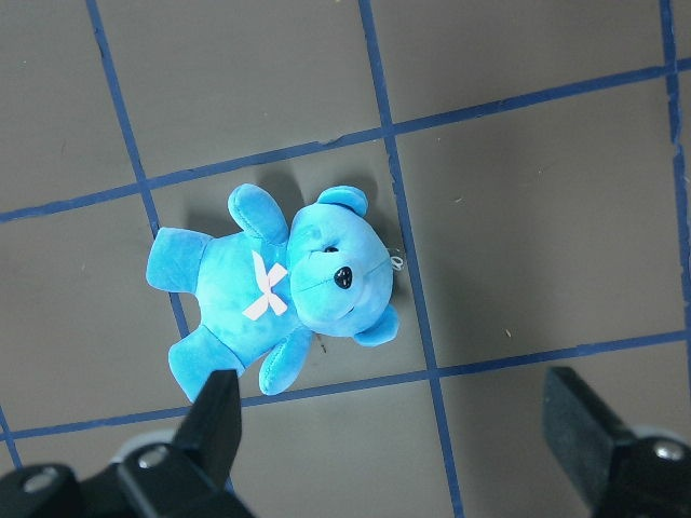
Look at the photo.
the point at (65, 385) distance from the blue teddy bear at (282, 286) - 0.28 m.
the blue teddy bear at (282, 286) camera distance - 0.42 m.
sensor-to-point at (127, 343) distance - 0.50 m.
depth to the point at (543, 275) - 0.45 m.
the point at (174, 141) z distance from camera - 0.47 m.
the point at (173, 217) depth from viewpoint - 0.48 m.
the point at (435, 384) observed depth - 0.48 m.
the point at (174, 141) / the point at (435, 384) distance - 0.34 m.
